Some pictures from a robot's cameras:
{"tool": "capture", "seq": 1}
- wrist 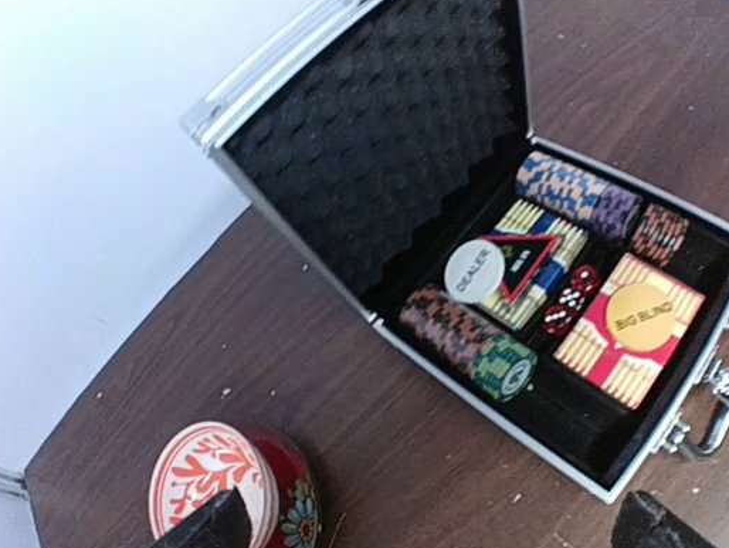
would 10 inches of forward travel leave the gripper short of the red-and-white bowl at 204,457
no
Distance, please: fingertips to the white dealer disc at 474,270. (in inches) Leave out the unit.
10.0
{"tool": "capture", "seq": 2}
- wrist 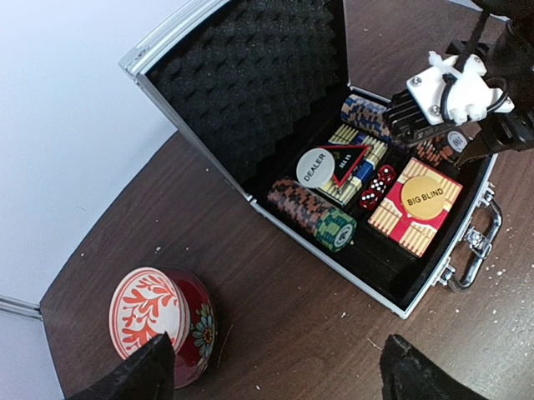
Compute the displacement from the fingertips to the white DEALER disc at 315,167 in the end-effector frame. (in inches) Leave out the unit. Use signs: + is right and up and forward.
(1.7, 0.1, 9.2)
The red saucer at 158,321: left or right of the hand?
left
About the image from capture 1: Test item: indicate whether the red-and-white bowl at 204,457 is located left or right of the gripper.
left
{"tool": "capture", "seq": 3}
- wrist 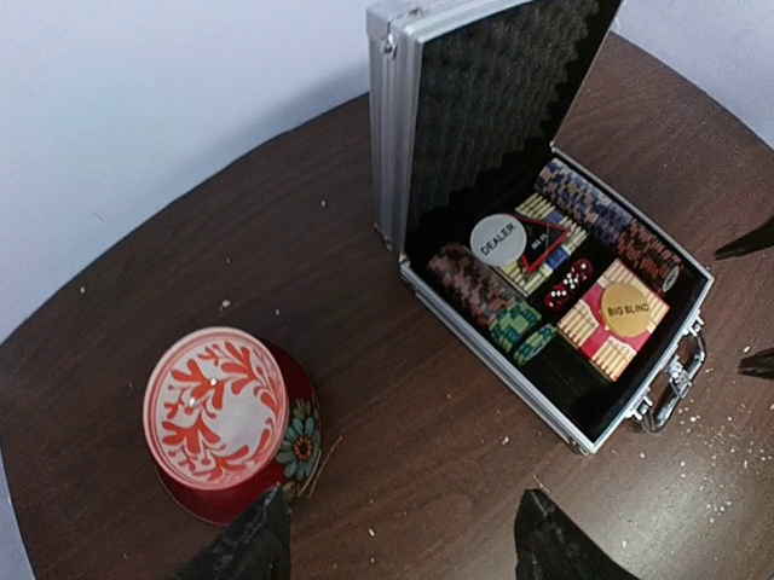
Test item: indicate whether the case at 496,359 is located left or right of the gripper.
right
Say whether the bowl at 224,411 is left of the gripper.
yes
